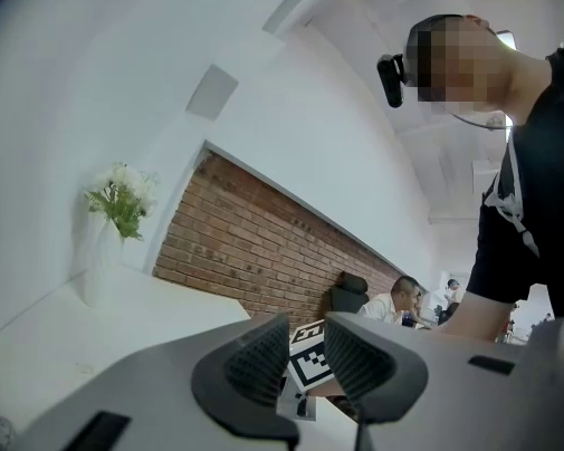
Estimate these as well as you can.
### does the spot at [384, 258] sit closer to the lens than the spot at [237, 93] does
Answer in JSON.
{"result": false}

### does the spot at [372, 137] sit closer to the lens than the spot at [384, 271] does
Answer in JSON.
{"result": true}

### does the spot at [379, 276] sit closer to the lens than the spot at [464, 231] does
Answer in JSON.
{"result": true}

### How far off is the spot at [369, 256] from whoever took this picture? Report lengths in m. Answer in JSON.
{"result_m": 1.71}

